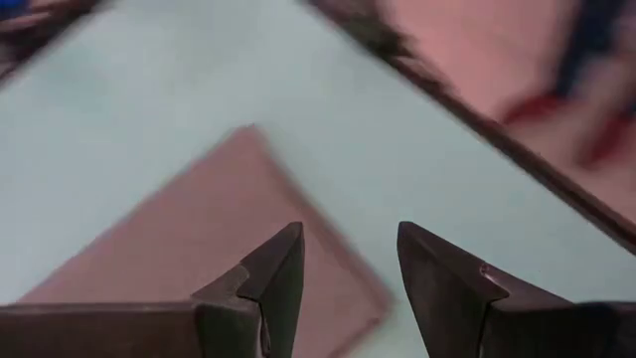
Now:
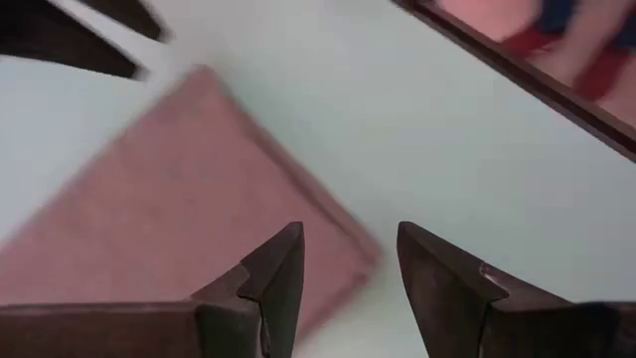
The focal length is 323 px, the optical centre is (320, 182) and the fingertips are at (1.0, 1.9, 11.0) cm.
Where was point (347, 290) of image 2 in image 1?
[361, 332]
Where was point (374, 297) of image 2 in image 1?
[386, 337]
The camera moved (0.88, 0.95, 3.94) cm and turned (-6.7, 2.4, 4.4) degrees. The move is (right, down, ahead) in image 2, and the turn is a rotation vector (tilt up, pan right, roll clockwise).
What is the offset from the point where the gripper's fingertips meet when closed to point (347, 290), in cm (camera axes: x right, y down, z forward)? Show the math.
Same point in image 1: (361, 332)
Lens distortion: small
Without the rotation = (361, 332) rotated by (6.7, -2.4, -4.4) degrees = (355, 285)
Disparity in x = 355 - 347 = 8 px, too small to triangulate
Estimated depth ~ 20.1 cm
Right of the camera = (x - centre x) * depth / focal length = (347 - 320) * 20.1 / 323 = 1.7 cm
Down from the camera = (y - centre y) * depth / focal length = (290 - 182) * 20.1 / 323 = 6.7 cm
Offset = (right, down, depth) - fingertips = (1.7, 6.7, 20.1) - (1.0, 1.9, 11.0) = (0.7, 4.8, 9.1) cm
If I closed now, would that point be between the fingertips? no
